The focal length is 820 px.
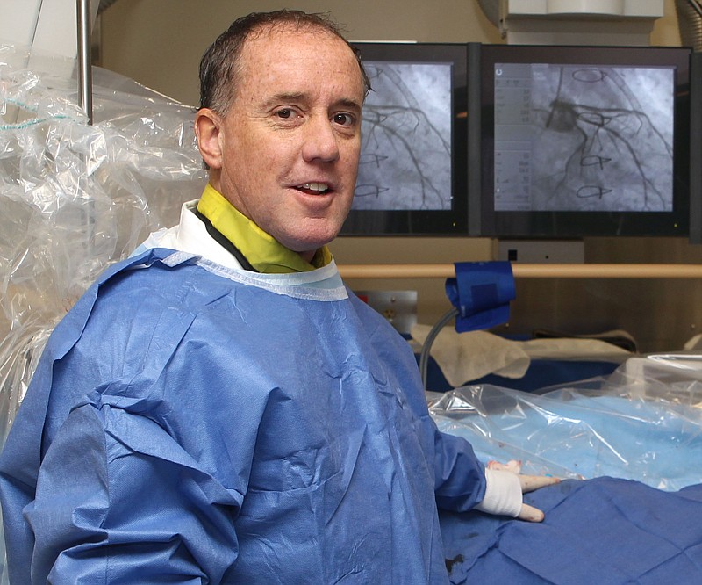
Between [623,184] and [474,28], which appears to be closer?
[623,184]

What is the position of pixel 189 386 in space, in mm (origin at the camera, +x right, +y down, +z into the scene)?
(-148, 87, 758)

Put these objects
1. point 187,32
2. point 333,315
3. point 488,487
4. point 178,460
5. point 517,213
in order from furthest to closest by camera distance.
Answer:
point 187,32 > point 517,213 > point 488,487 > point 333,315 > point 178,460

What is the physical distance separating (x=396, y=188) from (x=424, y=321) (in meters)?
0.65

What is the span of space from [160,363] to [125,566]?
0.18 m

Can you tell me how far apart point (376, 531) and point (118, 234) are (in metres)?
0.57

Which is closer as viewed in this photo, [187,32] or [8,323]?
[8,323]

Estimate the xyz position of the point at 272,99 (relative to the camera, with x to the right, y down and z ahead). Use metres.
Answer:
(-0.08, -0.20, 0.86)

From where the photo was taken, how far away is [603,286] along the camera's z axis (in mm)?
2535

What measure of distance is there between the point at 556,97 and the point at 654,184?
317mm

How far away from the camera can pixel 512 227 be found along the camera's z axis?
77.0 inches

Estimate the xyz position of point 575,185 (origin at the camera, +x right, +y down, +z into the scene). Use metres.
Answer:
(0.54, -0.26, 1.98)

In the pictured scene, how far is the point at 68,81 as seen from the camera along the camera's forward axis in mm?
1200

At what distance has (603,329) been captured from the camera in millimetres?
2539

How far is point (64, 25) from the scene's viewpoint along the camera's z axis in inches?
50.0

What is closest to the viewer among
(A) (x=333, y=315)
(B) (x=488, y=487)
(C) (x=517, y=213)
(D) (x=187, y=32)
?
(A) (x=333, y=315)

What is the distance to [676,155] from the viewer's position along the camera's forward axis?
200 centimetres

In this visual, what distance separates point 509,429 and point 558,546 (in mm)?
481

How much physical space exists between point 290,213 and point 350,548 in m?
0.35

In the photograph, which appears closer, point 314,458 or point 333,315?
point 314,458

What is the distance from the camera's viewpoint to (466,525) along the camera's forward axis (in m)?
1.12

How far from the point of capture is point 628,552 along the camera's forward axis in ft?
3.30

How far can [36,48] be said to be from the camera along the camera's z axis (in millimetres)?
1207
